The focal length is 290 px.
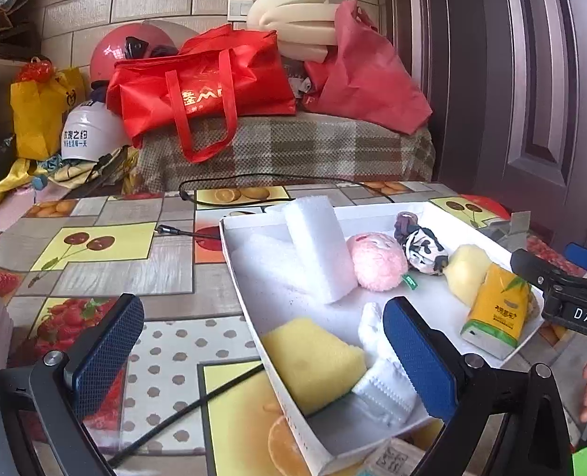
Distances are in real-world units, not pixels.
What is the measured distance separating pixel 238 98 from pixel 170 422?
54.3 centimetres

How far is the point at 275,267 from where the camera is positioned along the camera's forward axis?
29.0 cm

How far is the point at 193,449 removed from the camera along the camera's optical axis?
0.414ft

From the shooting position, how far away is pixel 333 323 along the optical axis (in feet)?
0.747

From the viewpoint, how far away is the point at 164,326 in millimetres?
212

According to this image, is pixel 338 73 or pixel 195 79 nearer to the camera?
pixel 195 79

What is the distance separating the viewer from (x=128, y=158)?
588mm

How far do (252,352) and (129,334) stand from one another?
127mm

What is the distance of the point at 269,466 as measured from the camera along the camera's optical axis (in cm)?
12.3

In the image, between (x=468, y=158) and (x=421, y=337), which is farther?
(x=468, y=158)

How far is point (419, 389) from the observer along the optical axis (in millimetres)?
79

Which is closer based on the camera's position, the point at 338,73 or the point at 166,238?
the point at 166,238

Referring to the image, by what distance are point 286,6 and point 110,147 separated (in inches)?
21.96

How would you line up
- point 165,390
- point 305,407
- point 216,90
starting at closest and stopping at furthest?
point 305,407
point 165,390
point 216,90

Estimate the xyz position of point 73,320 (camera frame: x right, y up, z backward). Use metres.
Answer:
(-0.190, -0.077, -0.193)

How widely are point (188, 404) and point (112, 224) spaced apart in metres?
0.309

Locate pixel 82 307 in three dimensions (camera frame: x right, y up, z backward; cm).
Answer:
(-19.0, -6.8, -20.8)

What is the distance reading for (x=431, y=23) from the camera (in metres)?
0.602

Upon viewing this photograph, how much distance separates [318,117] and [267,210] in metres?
0.343

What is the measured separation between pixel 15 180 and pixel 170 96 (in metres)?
0.477

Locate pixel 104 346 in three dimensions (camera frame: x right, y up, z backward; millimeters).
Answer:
(-57, -35, -71)

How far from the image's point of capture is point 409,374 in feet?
0.287

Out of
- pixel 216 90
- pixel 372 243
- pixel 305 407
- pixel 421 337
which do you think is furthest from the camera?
pixel 216 90
